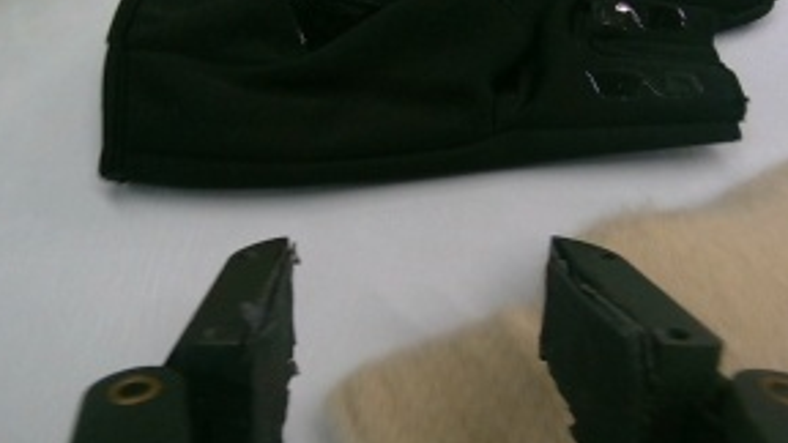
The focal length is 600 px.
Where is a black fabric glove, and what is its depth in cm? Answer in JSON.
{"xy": [491, 58], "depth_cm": 17.1}
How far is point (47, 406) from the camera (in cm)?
14.0
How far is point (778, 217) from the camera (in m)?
0.136
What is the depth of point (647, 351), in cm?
7.0
